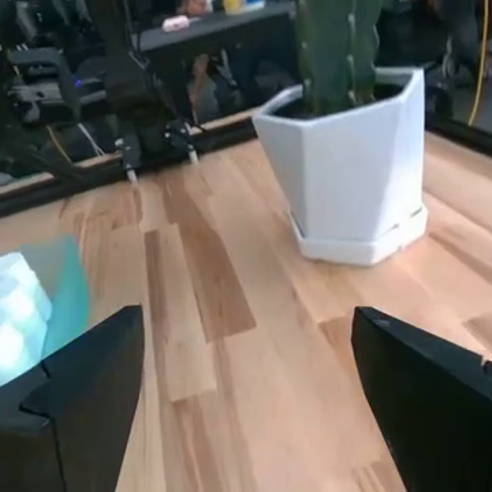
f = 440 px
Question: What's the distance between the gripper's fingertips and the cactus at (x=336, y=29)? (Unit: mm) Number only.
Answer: 297

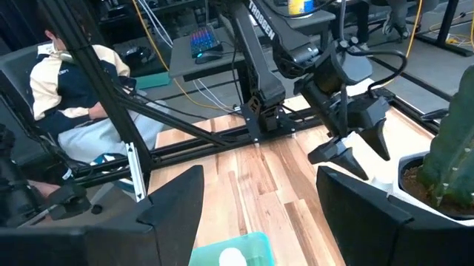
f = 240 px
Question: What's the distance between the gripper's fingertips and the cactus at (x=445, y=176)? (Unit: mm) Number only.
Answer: 315

